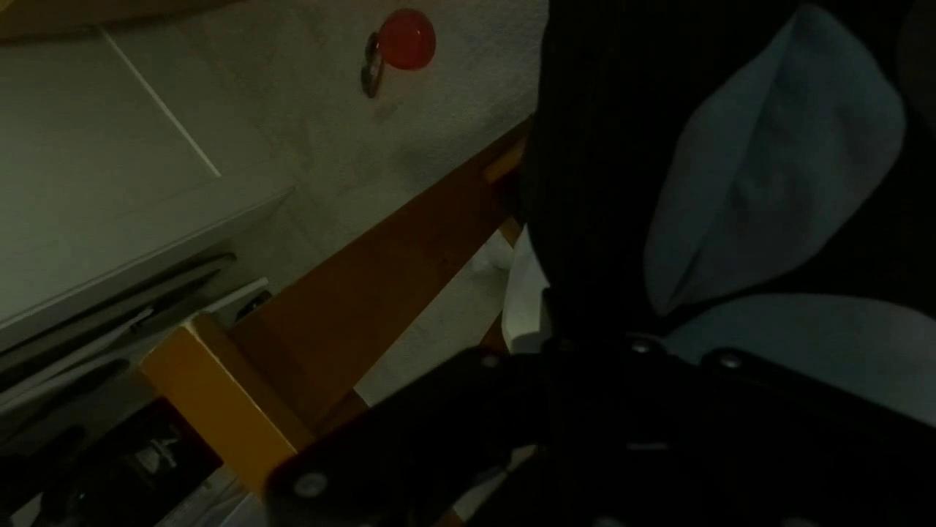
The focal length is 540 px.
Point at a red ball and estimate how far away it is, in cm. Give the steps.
Location: (407, 34)
Edge pixels: (378, 39), (435, 39)
Apparent span = 435 - 378 = 57 px
Actual span ≈ 11.4 cm
Distance from the camera = focal length × actual span / apparent span = 540 × 11.4 / 57 = 108.0 cm
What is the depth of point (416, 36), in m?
1.064
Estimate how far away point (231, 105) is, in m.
1.371
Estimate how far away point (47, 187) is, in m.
0.995
